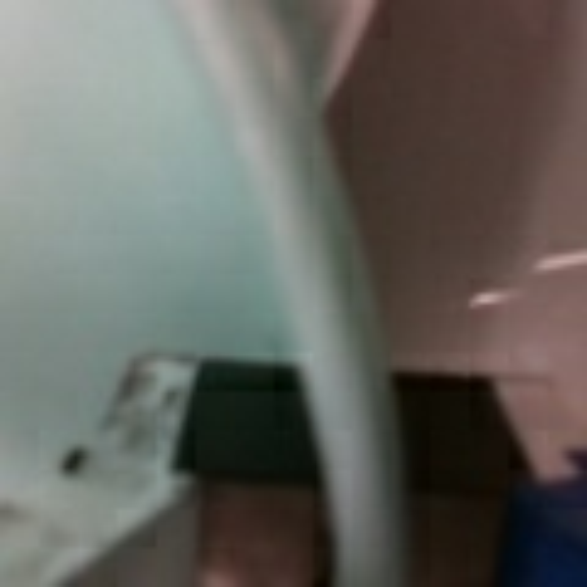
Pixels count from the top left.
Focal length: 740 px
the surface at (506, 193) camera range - 142 mm
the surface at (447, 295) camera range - 151 mm
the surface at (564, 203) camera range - 140 mm
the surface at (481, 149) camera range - 141 mm
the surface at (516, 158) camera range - 140 mm
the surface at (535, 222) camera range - 142 mm
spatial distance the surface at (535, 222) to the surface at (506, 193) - 8 mm
